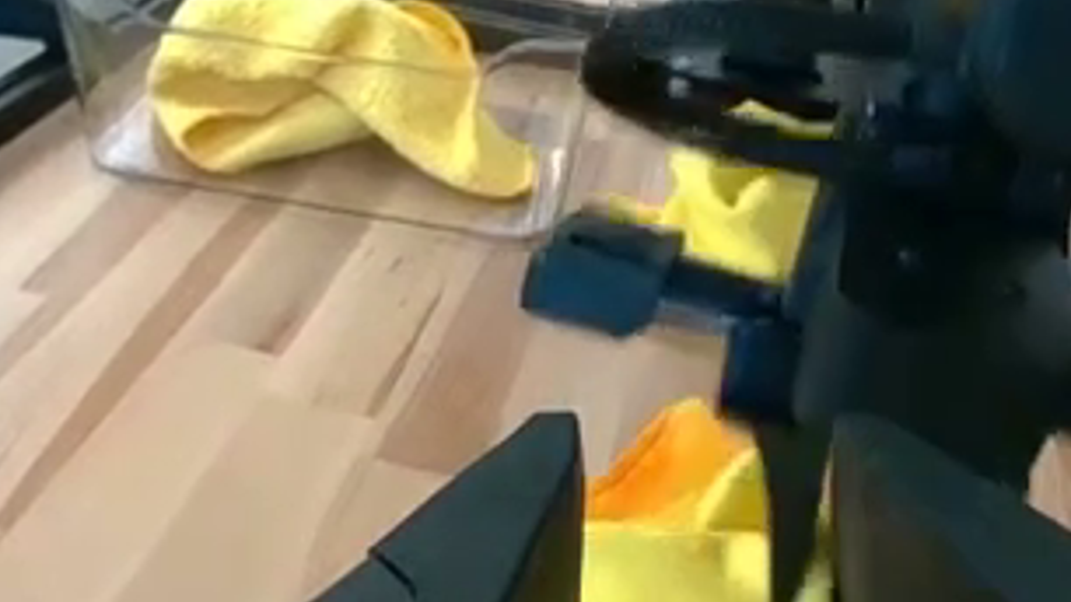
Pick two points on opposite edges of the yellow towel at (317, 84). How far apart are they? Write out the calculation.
True span: about 14.6 cm
Opposite edges: (148, 70), (476, 99)
Span in the image = sqrt((476 - 148)^2 + (99 - 70)^2) = 329 px
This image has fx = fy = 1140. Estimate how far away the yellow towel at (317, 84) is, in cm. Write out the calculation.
Distance from the camera = focal length * true span / span in the image = 1140 * 14.6 / 329 = 50.6 cm
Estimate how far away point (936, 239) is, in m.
0.231
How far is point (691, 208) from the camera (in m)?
0.532
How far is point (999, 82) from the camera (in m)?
0.180
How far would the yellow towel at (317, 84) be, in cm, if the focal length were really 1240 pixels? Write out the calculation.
Distance from the camera = focal length * true span / span in the image = 1240 * 14.6 / 329 = 55.0 cm
